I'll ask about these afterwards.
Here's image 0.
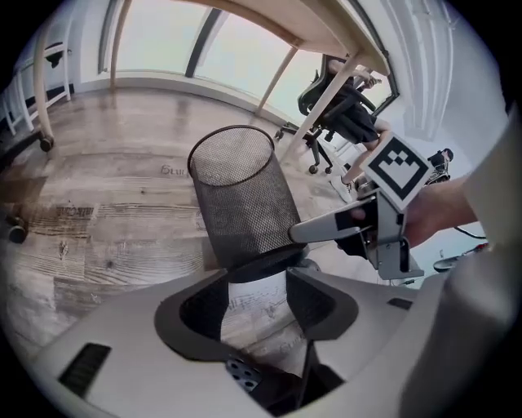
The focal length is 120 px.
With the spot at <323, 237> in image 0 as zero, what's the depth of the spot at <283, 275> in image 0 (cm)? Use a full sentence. Depth-wise, the spot at <283, 275> in image 0 exceeds the spot at <323, 237> in image 0 by 22.8 cm.
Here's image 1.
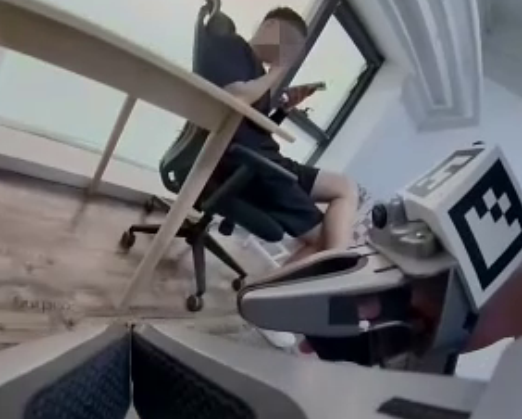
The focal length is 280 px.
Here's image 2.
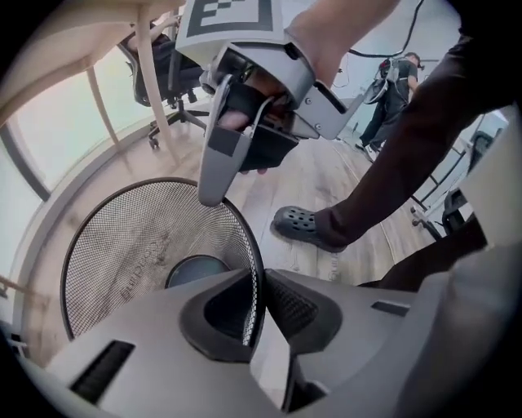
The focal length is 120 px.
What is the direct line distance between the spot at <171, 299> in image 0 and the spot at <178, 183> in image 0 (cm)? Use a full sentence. Measured point to point, the spot at <171, 299> in image 0 and the spot at <178, 183> in image 0 are 37.8 cm apart.
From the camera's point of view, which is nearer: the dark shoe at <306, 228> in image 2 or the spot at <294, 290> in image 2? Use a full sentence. Comparing how far the dark shoe at <306, 228> in image 2 and the spot at <294, 290> in image 2 are from the camera, the nearer is the spot at <294, 290> in image 2.
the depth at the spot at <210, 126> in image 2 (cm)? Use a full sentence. From the lens, the spot at <210, 126> in image 2 is about 7.0 cm away.
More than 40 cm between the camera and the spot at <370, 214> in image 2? No.
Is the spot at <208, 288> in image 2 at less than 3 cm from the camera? No.
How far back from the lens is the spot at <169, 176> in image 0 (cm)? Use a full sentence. The z-distance from the camera to the spot at <169, 176> in image 0 is 32.8 cm.
